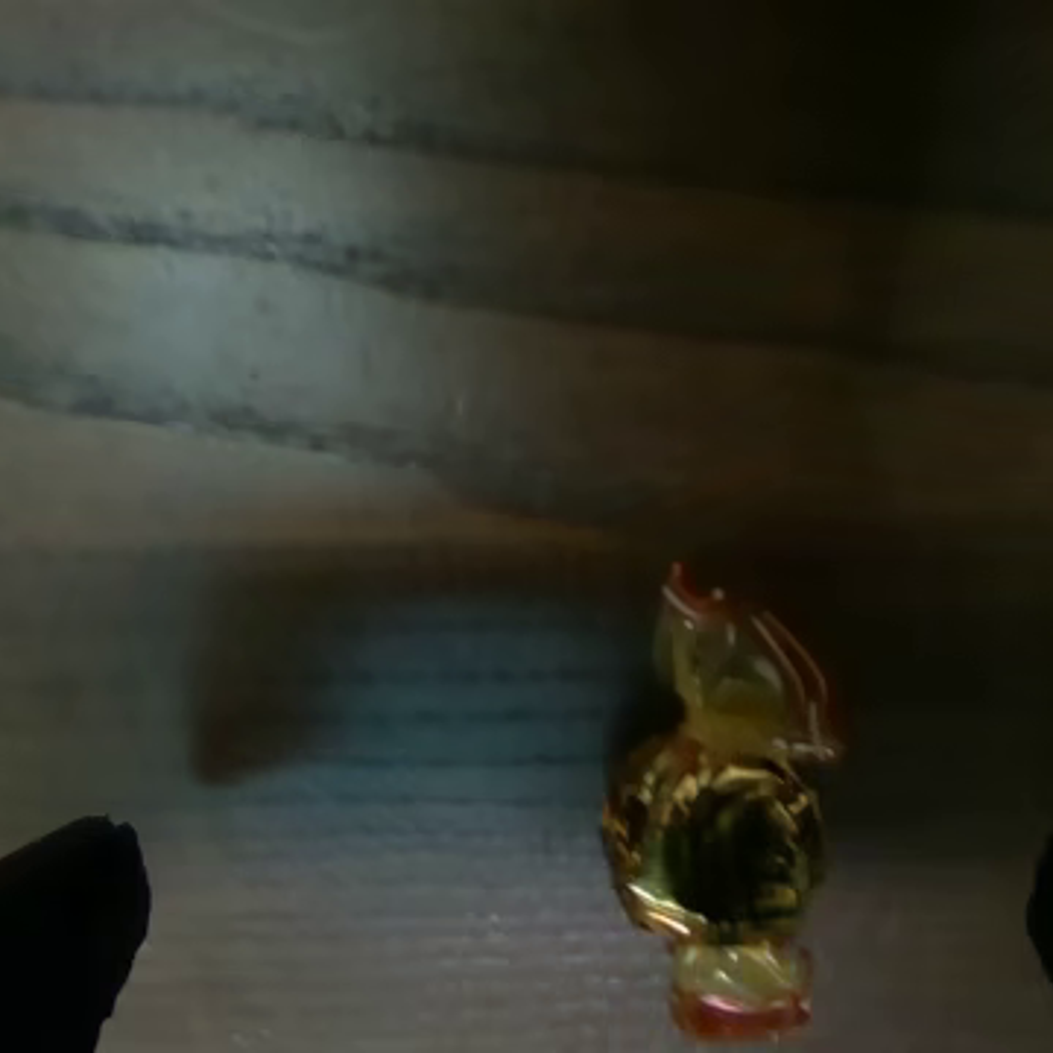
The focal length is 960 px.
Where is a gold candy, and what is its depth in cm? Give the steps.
Position in the image: (709, 817)
Endpoints: (612, 792), (816, 816)
Size in the image = √((816 − 612)² + (816 − 792)²) = 205 px
Actual size ≈ 2.1 cm
Distance = focal length × actual size / size in the image = 960 × 2.1 / 205 = 9.8 cm
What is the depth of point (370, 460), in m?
0.096
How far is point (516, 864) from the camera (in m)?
0.111
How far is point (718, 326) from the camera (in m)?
0.092
